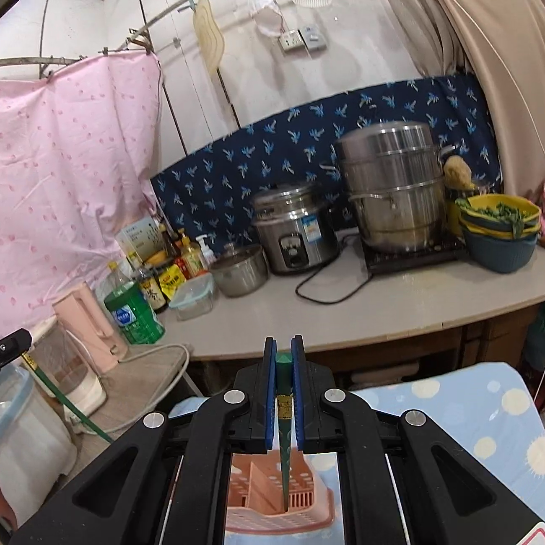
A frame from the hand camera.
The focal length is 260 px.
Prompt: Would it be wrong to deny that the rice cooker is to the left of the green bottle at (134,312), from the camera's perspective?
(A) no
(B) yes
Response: A

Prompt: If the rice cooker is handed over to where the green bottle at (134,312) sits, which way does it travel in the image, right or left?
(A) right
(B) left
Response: B

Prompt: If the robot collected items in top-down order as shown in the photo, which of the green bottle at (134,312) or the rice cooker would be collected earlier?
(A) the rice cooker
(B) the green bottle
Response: A

